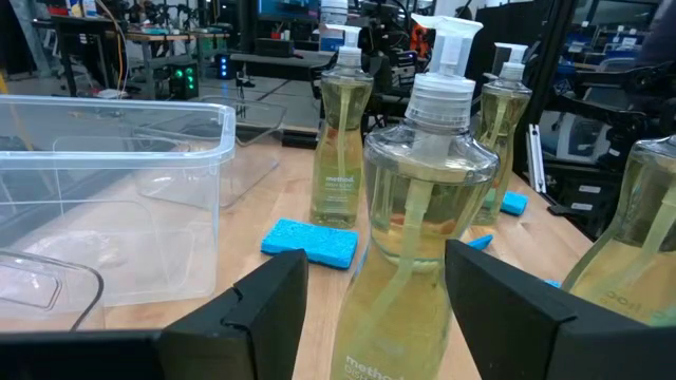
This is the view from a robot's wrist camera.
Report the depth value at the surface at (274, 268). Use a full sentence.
The photo places the surface at (274, 268) at a depth of 8.5 centimetres.
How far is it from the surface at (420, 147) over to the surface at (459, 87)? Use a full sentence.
The estimated distance from the surface at (459, 87) to the surface at (420, 147) is 2.9 centimetres.
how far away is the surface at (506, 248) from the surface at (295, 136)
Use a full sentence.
A straight line from the surface at (295, 136) to the surface at (506, 248) would be 51.2 centimetres long.
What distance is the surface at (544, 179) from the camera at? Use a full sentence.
Seen from the camera, the surface at (544, 179) lies at a depth of 67.3 centimetres.
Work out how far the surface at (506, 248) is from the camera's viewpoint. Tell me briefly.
The surface at (506, 248) is at a depth of 45.4 centimetres.
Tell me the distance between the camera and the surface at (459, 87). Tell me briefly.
The surface at (459, 87) is at a depth of 13.9 centimetres.
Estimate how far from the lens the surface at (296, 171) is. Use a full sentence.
Measured from the camera, the surface at (296, 171) is 63.1 centimetres away.
